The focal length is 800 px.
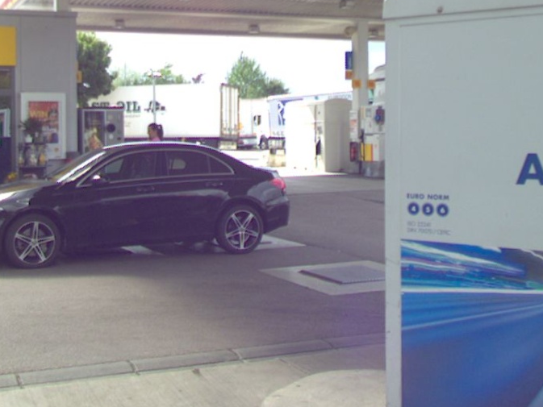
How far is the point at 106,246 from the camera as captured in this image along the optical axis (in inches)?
382

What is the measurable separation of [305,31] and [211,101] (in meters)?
14.8

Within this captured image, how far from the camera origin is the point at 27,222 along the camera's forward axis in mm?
9290

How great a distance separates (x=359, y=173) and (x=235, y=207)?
16.4 m

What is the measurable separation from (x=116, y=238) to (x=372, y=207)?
8.51 m

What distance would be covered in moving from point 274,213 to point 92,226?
2.49m

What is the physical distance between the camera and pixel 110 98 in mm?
45568

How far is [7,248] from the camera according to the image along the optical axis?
917 centimetres

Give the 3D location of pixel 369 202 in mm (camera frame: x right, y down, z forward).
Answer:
(2099, -45, 18052)

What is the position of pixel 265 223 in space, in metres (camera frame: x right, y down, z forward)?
(-0.10, 0.25, 10.81)

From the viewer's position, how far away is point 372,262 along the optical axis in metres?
10.0

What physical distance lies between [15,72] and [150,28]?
11.5 m

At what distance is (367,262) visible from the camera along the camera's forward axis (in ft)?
32.9

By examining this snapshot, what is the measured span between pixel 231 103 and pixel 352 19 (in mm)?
19722

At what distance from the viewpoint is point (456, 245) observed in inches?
455

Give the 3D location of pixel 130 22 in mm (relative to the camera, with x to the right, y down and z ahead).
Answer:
(-4624, -5742, 25677)

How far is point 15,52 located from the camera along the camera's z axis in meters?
16.2

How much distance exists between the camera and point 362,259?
1015 centimetres
